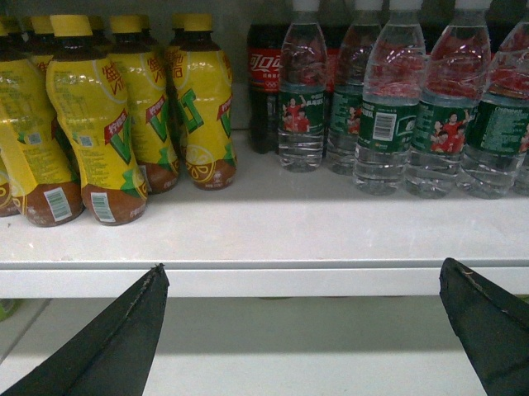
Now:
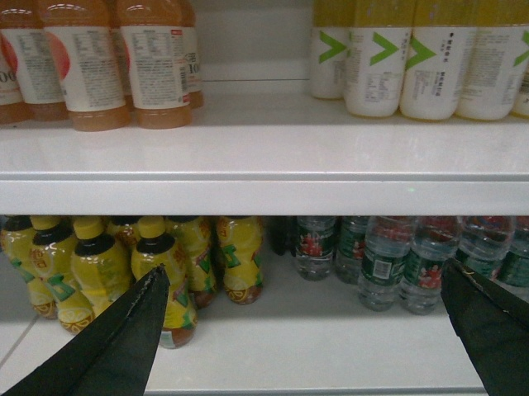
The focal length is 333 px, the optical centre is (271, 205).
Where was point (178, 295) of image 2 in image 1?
[112, 137]
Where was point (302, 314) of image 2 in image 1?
[284, 198]
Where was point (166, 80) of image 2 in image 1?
out of view
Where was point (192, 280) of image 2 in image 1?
[142, 145]
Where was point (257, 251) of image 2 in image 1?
[225, 106]
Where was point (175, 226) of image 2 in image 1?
[115, 58]
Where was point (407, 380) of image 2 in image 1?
[419, 254]
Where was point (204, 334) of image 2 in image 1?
[157, 213]
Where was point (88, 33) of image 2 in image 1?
out of view
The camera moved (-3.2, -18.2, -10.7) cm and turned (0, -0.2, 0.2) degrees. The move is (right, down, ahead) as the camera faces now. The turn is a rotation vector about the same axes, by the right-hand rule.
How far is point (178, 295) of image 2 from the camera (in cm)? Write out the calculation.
Same point in image 1: (112, 137)
Lens distortion: small
Without the rotation = (112, 137) rotated by (0, 0.2, -0.2) degrees = (113, 138)
Disparity in y = 138 - 295 = -157 px
Pixels from centre = 138 - 205 = -67 px
Depth = (focal length × move down - pixels from centre × move ahead) / disparity = (333 × (-18.2) - (-67) × (-10.7)) / (-157) = (-6060.6 - 716.9) / (-157) = -6777.5 / (-157) = 43.2 cm
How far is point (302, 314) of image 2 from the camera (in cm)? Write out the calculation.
Same point in image 1: (284, 198)
Lens distortion: small
Without the rotation = (284, 198) rotated by (0, 0.2, -0.2) degrees = (285, 198)
Disparity in y = 198 - 314 = -116 px
Pixels from centre = 198 - 205 = -7 px
Depth = (focal length × move down - pixels from centre × move ahead) / disparity = (333 × (-18.2) - (-7) × (-10.7)) / (-116) = (-6060.6 - 74.9) / (-116) = -6135.5 / (-116) = 52.9 cm
